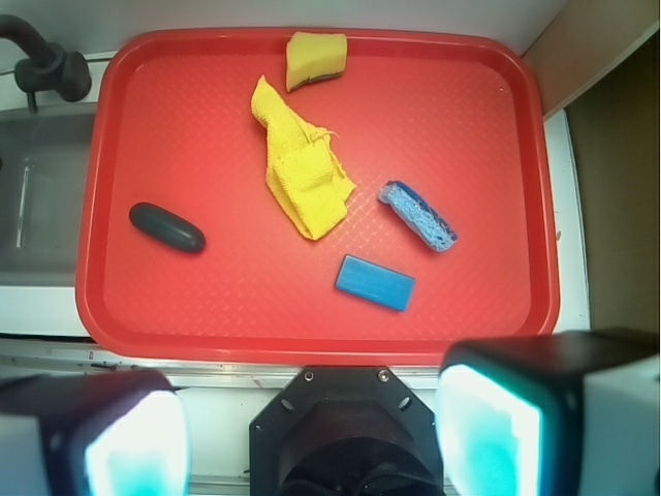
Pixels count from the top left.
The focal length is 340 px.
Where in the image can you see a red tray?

(x=495, y=146)

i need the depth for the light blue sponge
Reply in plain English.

It's roughly 28.2cm from the lens.

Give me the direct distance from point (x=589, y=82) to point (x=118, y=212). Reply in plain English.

Close to 41.4cm.

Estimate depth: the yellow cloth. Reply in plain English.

It's about 27.0cm away.

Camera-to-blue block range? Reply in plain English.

Close to 28.4cm.

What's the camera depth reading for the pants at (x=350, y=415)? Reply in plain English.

I can't see the pants here.

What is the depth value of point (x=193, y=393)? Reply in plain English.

Point (x=193, y=393) sits about 28.5cm away.

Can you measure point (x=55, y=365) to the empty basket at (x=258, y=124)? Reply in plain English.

I can't see the empty basket here.

